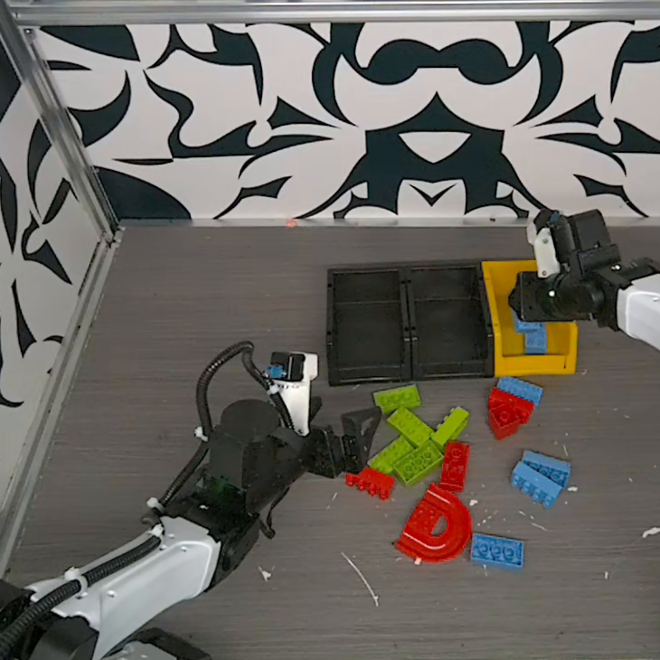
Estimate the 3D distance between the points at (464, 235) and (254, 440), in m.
0.725
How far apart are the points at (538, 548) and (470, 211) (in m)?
0.624
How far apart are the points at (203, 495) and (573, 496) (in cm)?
49.4
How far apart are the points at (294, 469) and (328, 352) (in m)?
0.258
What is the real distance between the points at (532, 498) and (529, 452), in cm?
6.2
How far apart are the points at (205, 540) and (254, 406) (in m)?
0.138
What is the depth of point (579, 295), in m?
0.752
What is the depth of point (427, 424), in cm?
97.0
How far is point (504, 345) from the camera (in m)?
0.994
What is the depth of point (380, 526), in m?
0.898
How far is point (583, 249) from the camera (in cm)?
78.0
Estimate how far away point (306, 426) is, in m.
0.765
